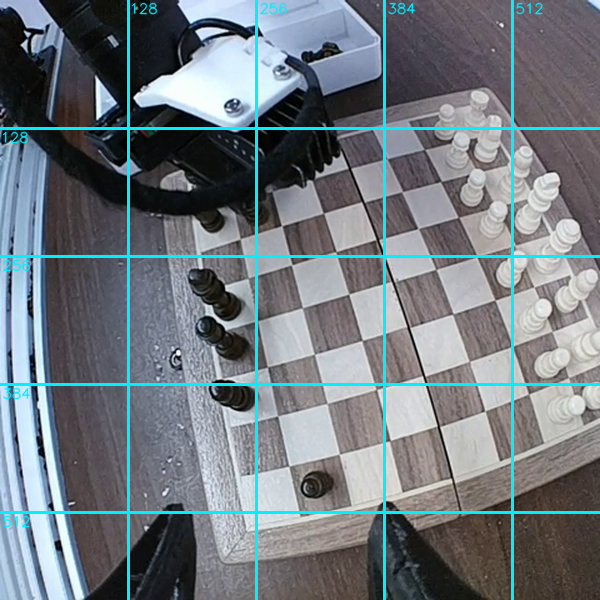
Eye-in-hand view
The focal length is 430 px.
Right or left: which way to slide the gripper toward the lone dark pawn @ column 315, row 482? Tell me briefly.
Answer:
My answer: right.
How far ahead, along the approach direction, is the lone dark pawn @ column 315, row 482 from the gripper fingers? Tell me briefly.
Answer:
88 mm from the fingertips.
